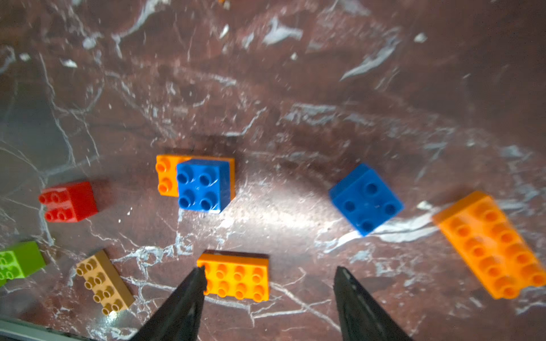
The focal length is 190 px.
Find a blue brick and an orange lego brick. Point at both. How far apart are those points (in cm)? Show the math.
Blue brick: pixel (364, 199), depth ~ 12.1 cm
Orange lego brick: pixel (237, 276), depth ~ 16.5 cm
Gap in the image plane ~ 11.1 cm
Depth gap = 16.5 - 12.1 = 4.4 cm
Distance = sqrt(gap in the image plane**2 + depth gap**2) = sqrt(11.1**2 + 4.4**2) = 11.9 cm
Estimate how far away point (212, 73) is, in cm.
14.3
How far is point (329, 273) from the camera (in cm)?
16.0
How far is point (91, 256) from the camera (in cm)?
19.8
